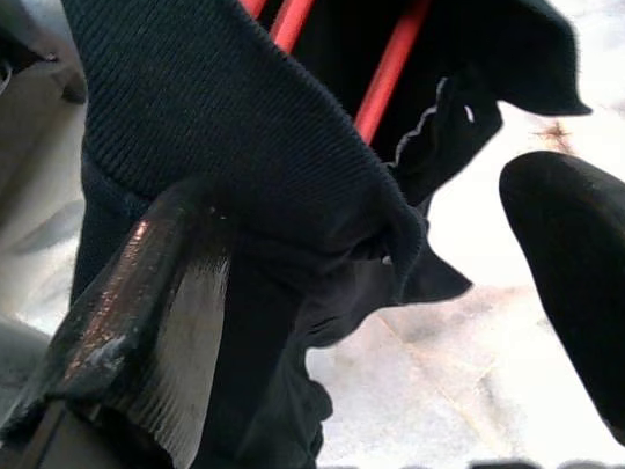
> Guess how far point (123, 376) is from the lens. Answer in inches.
~2 in.
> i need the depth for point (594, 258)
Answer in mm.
~72 mm.
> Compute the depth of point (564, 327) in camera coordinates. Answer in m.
~0.08 m.
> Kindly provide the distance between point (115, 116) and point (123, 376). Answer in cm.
~5 cm.
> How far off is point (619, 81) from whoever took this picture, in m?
~0.93 m.
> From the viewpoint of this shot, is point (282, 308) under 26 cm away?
Yes.
